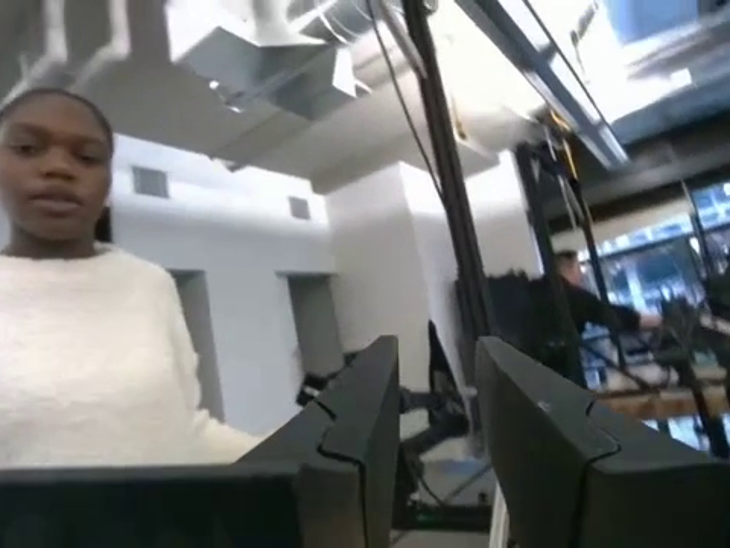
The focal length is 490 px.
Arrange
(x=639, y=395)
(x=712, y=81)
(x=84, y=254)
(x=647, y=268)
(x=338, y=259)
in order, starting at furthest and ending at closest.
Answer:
(x=338, y=259)
(x=647, y=268)
(x=712, y=81)
(x=639, y=395)
(x=84, y=254)

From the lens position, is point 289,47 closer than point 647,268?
Yes

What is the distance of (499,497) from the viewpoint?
2.475 ft

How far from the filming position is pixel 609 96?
3637 mm

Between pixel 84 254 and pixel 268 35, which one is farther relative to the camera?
pixel 268 35

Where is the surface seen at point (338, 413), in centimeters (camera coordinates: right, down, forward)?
(-0.4, 2.0, 7.0)

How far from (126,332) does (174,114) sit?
10.647 ft

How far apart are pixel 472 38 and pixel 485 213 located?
152.9 cm

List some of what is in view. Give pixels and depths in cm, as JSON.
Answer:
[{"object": "white sweater", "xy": [55, 366], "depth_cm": 67.1}]

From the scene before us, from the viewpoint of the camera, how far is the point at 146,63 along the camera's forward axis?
2991mm

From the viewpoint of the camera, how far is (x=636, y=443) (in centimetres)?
6.1

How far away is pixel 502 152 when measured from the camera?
441.1 cm

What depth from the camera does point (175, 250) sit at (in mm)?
4002

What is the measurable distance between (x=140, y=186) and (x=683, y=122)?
14.503 ft

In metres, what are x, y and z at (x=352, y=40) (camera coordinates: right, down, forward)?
(-0.066, -1.239, 2.635)

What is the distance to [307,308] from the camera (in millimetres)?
4852

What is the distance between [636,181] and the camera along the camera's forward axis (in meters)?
4.15

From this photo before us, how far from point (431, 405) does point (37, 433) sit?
0.67m
